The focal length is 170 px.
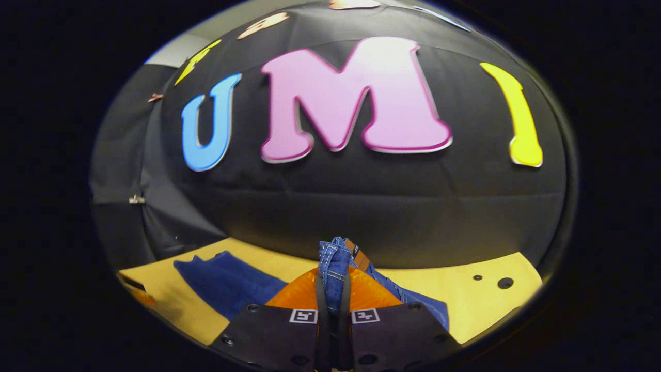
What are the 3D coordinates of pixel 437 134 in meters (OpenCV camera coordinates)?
(0.186, -0.112, 0.233)

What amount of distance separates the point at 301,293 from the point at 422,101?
1.088 feet

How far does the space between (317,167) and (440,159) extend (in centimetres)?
24.0

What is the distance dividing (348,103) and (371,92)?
4.8cm

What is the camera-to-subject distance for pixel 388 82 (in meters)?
0.220

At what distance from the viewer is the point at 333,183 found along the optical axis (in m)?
0.329

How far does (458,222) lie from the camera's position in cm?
28.0

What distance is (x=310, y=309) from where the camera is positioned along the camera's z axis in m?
0.060

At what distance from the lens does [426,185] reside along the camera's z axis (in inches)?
10.93

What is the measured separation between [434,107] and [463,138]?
0.084 metres

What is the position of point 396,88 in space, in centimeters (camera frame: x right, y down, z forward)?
(11.3, -20.1, 22.0)

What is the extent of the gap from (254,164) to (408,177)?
332 mm

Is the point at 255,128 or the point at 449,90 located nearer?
the point at 449,90

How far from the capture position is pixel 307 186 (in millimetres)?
344

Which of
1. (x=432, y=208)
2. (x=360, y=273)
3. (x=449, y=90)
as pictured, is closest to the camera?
(x=360, y=273)

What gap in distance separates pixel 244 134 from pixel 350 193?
0.949 feet

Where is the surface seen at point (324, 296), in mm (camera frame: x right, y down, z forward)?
(-4, 69, 76)

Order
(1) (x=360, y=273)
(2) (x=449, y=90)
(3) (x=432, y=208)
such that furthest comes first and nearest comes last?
(3) (x=432, y=208) → (2) (x=449, y=90) → (1) (x=360, y=273)

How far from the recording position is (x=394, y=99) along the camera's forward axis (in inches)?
9.08

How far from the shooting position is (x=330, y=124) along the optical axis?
0.911 feet

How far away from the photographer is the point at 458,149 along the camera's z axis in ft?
0.759

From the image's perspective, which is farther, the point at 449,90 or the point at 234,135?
the point at 234,135

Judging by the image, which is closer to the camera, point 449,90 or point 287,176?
point 449,90
